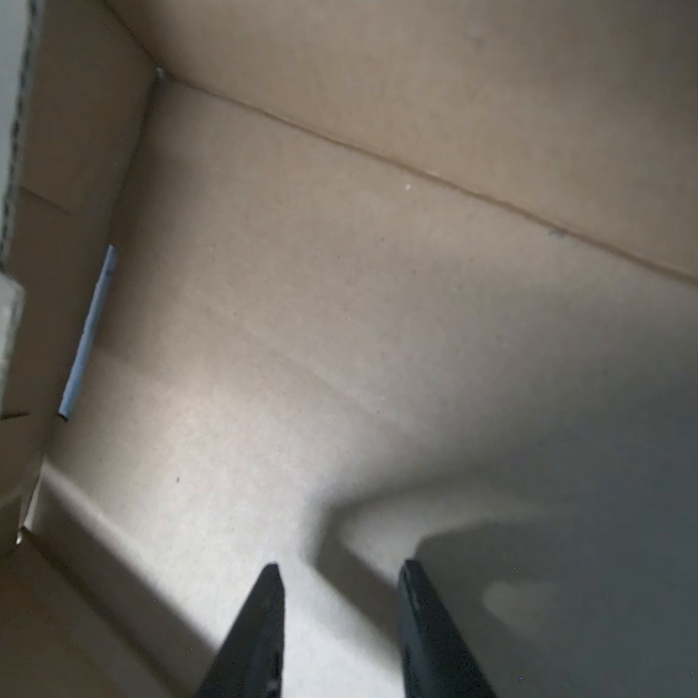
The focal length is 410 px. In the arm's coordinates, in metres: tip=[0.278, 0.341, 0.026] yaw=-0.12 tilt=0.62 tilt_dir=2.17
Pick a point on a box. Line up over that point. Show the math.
Box: pixel (502, 326)
Spot straight below the gripper: (343, 568)
Gap right in the picture ≈ 0.036 m
Gap up in the picture ≈ 0.055 m
Picture right, in the arm's axes = (cos(yaw), sin(yaw)) = (cos(-0.12), sin(-0.12)) = (0.993, -0.120)
Picture up, in the arm's axes = (-sin(yaw), cos(yaw)) = (0.120, 0.993)
Move = gap right * picture right + gap up * picture up = 0.036 * (0.993, -0.120) + 0.055 * (0.120, 0.993) = (0.042, 0.050) m
New position = tip + move = (0.278, 0.341) + (0.042, 0.050) = (0.320, 0.391) m
Length of the move = sqrt(0.042^2 + 0.050^2) = 0.065 m
Lined up before the move (within 0.02 m)? 0.065 >= 0.02, so no
